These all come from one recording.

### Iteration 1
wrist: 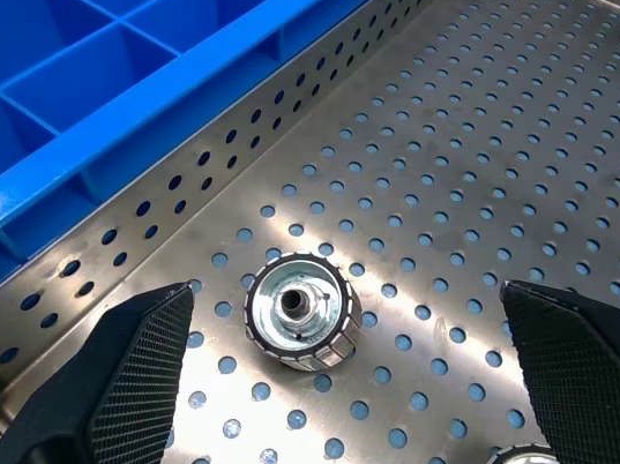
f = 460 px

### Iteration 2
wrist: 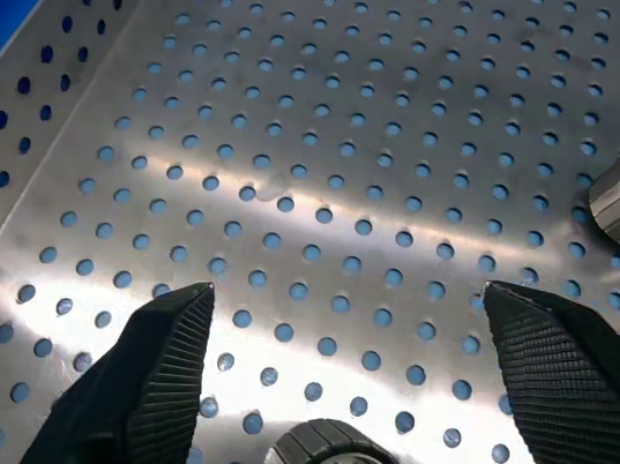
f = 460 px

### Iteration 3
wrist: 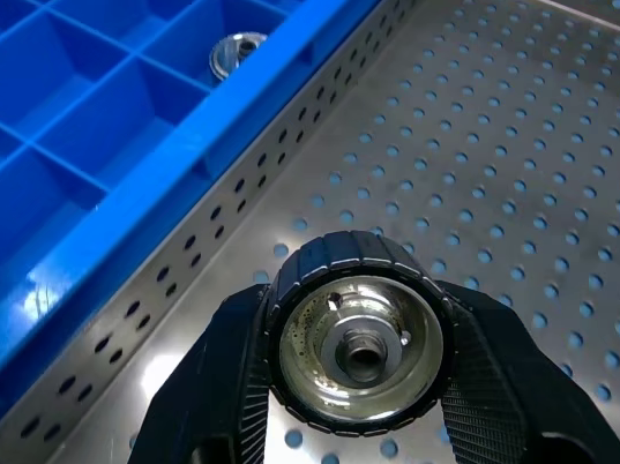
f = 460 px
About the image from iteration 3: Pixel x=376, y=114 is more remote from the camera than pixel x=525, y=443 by 24 cm.

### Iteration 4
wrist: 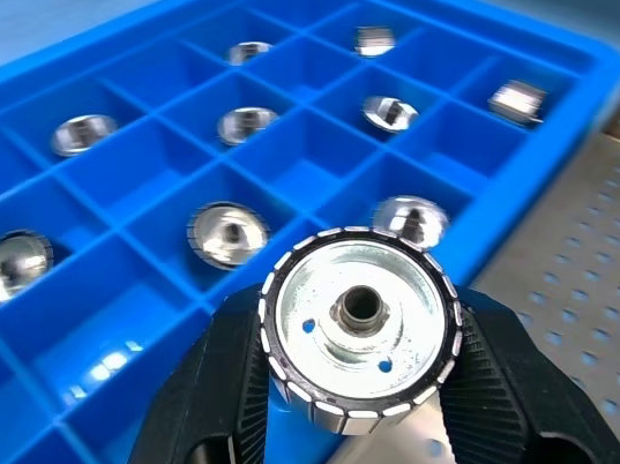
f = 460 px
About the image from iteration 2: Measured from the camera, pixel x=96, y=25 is 23 cm away.
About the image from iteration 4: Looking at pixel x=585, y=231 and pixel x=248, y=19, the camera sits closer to pixel x=585, y=231.
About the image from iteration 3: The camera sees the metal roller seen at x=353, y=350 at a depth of 8 cm.
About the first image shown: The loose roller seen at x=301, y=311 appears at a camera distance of 16 cm.
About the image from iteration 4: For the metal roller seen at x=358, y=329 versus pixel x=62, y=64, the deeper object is pixel x=62, y=64.
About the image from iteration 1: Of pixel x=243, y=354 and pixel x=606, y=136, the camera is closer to pixel x=243, y=354.
